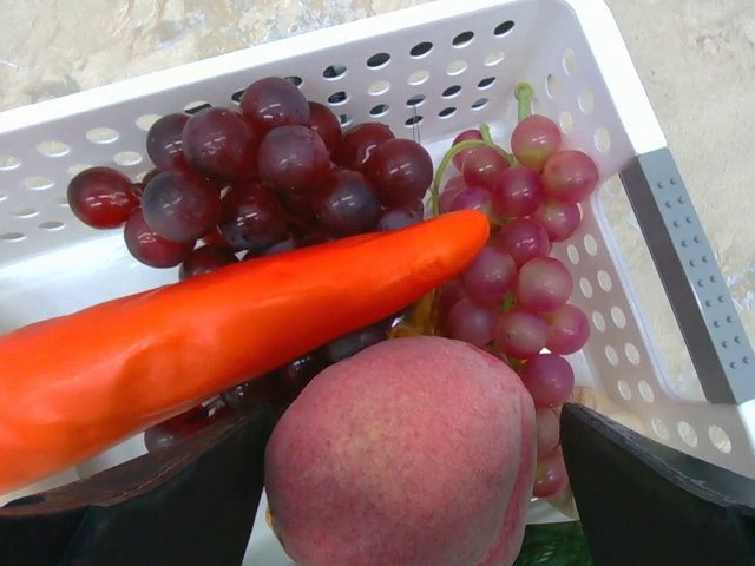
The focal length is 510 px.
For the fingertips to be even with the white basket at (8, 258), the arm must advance 3.0 inches.
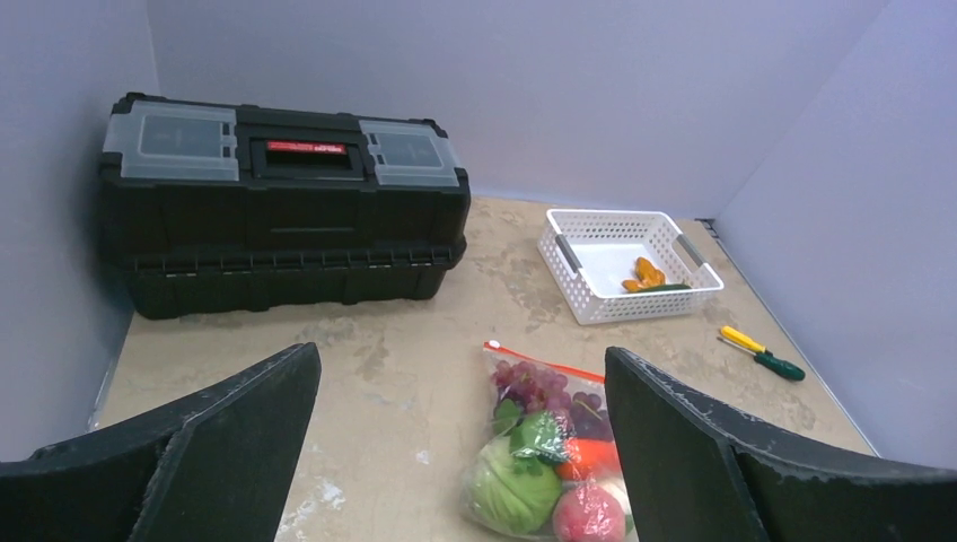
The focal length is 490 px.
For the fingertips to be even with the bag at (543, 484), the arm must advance 3.7 inches.
